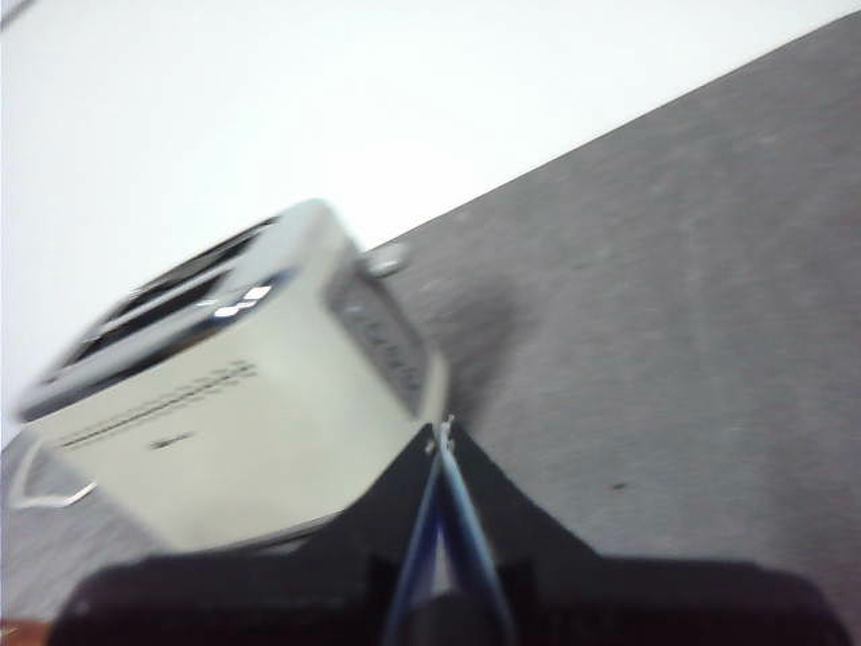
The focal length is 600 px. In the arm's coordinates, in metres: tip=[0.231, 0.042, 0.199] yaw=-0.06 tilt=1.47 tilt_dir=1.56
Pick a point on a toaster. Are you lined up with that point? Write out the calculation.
Toaster: pixel (244, 396)
Where the gripper would land if it went straight down: below the image
Error right in the image ~ -0.157 m
Error up in the image ~ 0.199 m
Image right, in the arm's axes = (cos(yaw), sin(yaw)) = (cos(-0.06), sin(-0.06)) = (0.998, -0.060)
Image up, in the arm's axes = (-sin(yaw), cos(yaw)) = (0.060, 0.998)
Move = error right * image right + error up * image up = -0.157 * (0.998, -0.060) + 0.199 * (0.060, 0.998) = (-0.145, 0.208) m
Goal = tip + move = (0.231, 0.042) + (-0.145, 0.208) = (0.086, 0.250) m
Distance to move = sqrt((-0.145)**2 + 0.208**2) = 0.254 m
Lined up (within 0.02 m)? 0.254 >= 0.02, so no
